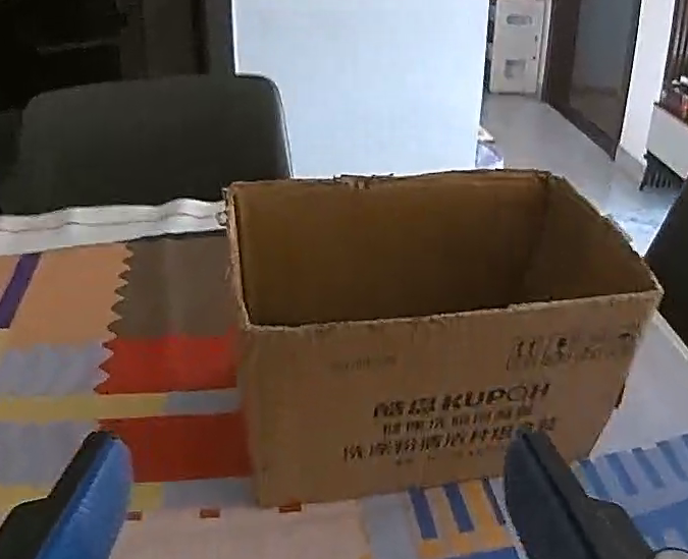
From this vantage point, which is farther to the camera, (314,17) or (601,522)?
(314,17)

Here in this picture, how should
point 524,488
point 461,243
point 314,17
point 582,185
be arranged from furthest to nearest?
point 582,185
point 314,17
point 461,243
point 524,488

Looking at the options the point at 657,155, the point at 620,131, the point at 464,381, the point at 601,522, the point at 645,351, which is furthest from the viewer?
the point at 620,131

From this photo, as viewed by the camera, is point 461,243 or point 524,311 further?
point 461,243

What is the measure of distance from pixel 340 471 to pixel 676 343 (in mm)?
342

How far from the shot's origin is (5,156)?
5.370 ft

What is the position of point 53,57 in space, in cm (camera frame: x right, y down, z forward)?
(-126.3, -97.6, 241.1)

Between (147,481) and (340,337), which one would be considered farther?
(147,481)

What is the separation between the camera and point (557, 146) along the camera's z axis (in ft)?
9.67

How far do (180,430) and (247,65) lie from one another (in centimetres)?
112.4

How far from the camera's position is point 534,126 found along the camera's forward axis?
3.15 meters

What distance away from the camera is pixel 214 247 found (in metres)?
0.63

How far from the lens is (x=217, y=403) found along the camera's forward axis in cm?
44.7

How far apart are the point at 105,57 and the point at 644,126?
7.865 ft

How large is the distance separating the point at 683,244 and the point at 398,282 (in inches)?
23.24

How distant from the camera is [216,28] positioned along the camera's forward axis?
1.31 meters

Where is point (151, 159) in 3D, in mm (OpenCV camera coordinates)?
(-255, -160, 794)

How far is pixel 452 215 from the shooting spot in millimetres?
434

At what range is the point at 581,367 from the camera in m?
0.34

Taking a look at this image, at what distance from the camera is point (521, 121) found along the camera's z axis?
3.21 m

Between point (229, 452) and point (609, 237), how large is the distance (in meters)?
0.29

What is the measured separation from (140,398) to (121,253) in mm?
224

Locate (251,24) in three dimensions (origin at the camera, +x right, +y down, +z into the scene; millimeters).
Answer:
(-205, -573, 1316)
